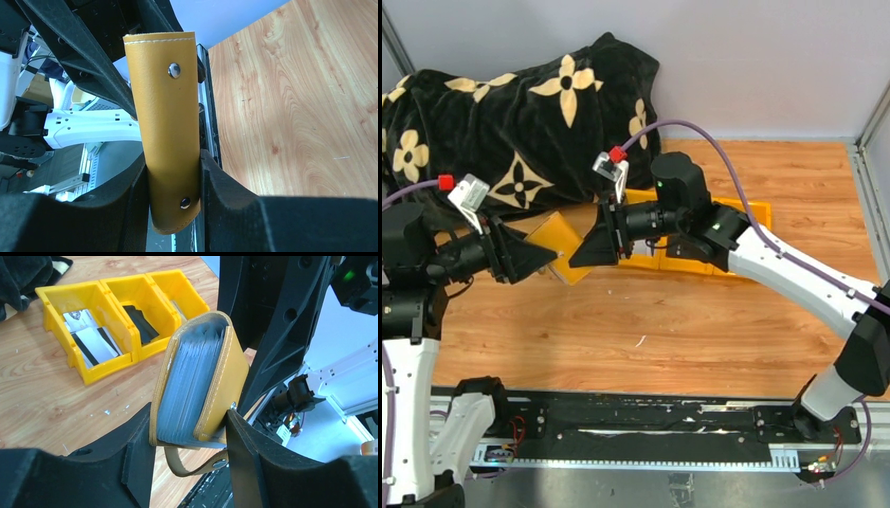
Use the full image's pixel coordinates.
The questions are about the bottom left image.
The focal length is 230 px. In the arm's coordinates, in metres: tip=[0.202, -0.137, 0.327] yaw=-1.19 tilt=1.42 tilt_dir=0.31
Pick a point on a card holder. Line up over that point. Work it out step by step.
Card holder: pixel (223, 375)
Going straight down, the gripper lands at: (194, 411)
Gap right in the image: about -0.001 m
Gap up in the image: about 0.006 m
Image right, in the arm's axes = (cos(yaw), sin(yaw)) = (cos(-1.19), sin(-1.19)) = (0.372, -0.928)
Image up, in the arm's axes = (-sin(yaw), cos(yaw)) = (0.928, 0.372)
Move = gap right * image right + gap up * image up = -0.001 * (0.372, -0.928) + 0.006 * (0.928, 0.372) = (0.005, 0.003) m
Goal = tip + move = (0.202, -0.137) + (0.005, 0.003) = (0.207, -0.134) m
Length of the move = sqrt(0.005^2 + 0.003^2) = 0.006 m
Lined up to begin with (within 0.02 m)? 0.006 < 0.02, so yes
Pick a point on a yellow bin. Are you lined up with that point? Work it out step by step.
Yellow bin: pixel (106, 368)
Going straight down, the gripper lands at: (194, 411)
Gap right in the image: about -0.053 m
Gap up in the image: about 0.180 m
Image right, in the arm's axes = (cos(yaw), sin(yaw)) = (cos(-1.19), sin(-1.19)) = (0.372, -0.928)
Image up, in the arm's axes = (-sin(yaw), cos(yaw)) = (0.928, 0.372)
Move = gap right * image right + gap up * image up = -0.053 * (0.372, -0.928) + 0.180 * (0.928, 0.372) = (0.147, 0.116) m
Goal = tip + move = (0.202, -0.137) + (0.147, 0.116) = (0.349, -0.021) m
Length of the move = sqrt(0.147^2 + 0.116^2) = 0.187 m
Lined up (within 0.02 m)? 0.187 >= 0.02, so no
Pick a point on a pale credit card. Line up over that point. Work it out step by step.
Pale credit card: pixel (91, 339)
Going straight down, the gripper lands at: (194, 411)
Gap right in the image: about -0.096 m
Gap up in the image: about 0.253 m
Image right, in the arm's axes = (cos(yaw), sin(yaw)) = (cos(-1.19), sin(-1.19)) = (0.372, -0.928)
Image up, in the arm's axes = (-sin(yaw), cos(yaw)) = (0.928, 0.372)
Move = gap right * image right + gap up * image up = -0.096 * (0.372, -0.928) + 0.253 * (0.928, 0.372) = (0.199, 0.183) m
Goal = tip + move = (0.202, -0.137) + (0.199, 0.183) = (0.401, 0.046) m
Length of the move = sqrt(0.199^2 + 0.183^2) = 0.270 m
Lined up to begin with (within 0.02 m)? 0.270 >= 0.02, so no
